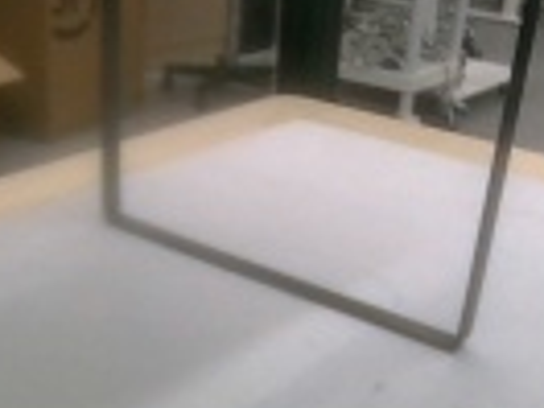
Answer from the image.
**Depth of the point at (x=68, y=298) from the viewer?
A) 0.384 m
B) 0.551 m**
A

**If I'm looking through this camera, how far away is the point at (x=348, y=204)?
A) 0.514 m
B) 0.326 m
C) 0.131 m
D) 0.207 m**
A

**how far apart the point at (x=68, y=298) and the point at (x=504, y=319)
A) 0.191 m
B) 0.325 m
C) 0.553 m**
A

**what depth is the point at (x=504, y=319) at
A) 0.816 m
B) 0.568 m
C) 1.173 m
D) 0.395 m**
D

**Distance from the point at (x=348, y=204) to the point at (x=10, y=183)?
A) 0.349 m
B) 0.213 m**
B

